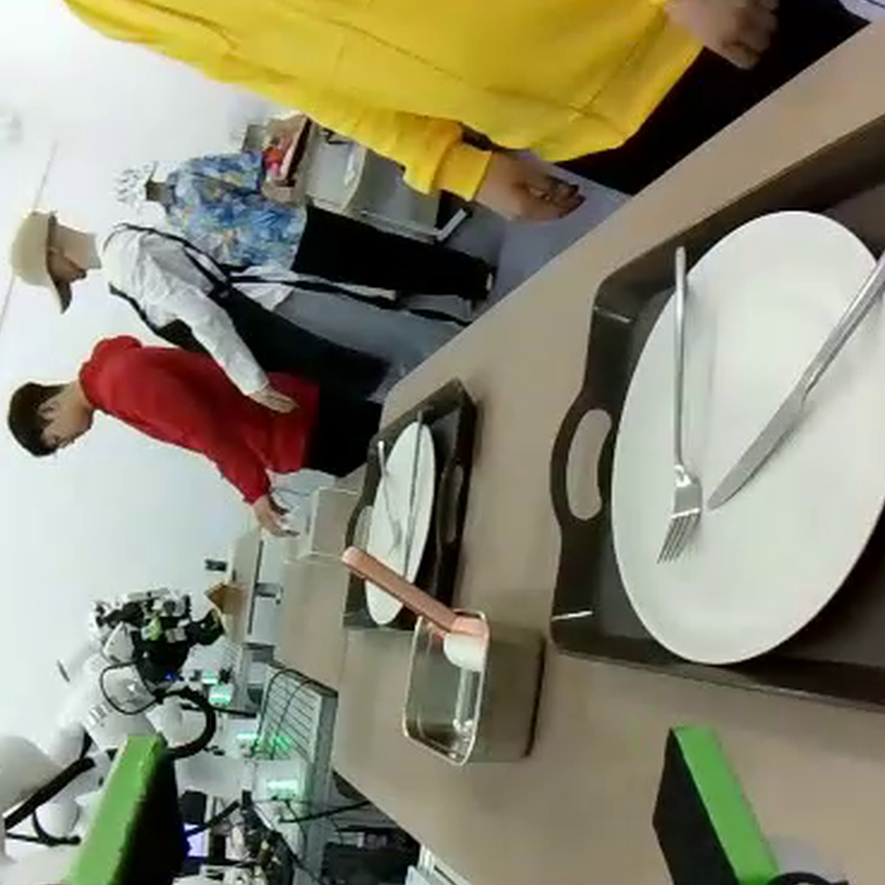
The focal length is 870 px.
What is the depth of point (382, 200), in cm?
454.2
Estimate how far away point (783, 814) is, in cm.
40.7
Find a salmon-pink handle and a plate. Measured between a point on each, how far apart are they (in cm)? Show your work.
Salmon-pink handle: at (356, 560), depth ≈ 70.7 cm
Plate: at (766, 560), depth ≈ 43.7 cm
Offset in the image plane ≈ 23.9 cm
Depth offset = 70.7 - 43.7 = 27.0 cm
Distance = √(offset in the image plane² + depth offset²) = √(23.9² + 27.0²) = 36.1 cm
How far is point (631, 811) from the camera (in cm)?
53.5
